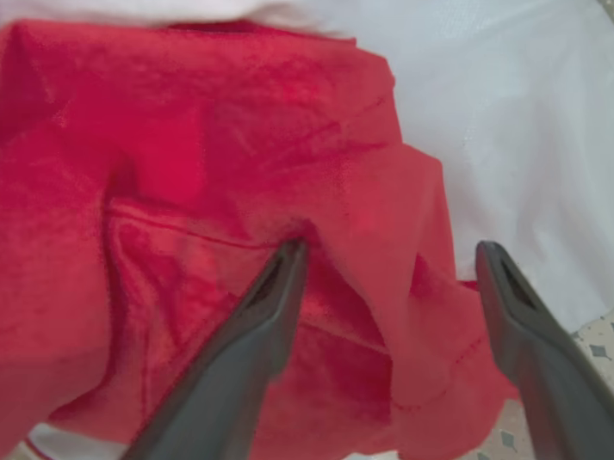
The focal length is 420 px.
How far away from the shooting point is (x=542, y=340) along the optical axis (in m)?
0.073

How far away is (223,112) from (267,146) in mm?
18

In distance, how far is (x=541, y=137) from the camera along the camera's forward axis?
0.170 m

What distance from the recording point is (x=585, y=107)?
0.163 meters

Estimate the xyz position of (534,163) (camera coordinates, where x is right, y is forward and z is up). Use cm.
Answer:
(9.9, 17.0, 3.0)

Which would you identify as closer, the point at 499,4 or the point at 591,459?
the point at 591,459

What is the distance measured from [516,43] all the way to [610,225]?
88 mm

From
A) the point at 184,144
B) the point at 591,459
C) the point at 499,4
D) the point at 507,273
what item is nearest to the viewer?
the point at 591,459

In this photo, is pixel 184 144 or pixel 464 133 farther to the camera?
pixel 464 133

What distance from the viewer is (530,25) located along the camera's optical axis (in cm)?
16.7

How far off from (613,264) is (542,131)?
0.210ft

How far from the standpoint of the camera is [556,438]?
59mm

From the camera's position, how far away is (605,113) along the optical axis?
0.161 metres

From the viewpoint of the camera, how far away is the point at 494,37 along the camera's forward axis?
0.172 meters

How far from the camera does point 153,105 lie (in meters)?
0.135

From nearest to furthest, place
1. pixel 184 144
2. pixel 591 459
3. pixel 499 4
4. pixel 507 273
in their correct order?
pixel 591 459, pixel 507 273, pixel 184 144, pixel 499 4

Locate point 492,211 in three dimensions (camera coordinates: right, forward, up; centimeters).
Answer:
(8.1, 17.4, 0.9)

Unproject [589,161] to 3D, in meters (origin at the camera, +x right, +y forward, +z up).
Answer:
(0.121, 0.163, 0.031)

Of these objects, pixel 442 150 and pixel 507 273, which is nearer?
pixel 507 273

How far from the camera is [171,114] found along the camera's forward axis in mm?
135

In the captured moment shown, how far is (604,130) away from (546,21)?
0.052m

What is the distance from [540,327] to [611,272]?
0.104m
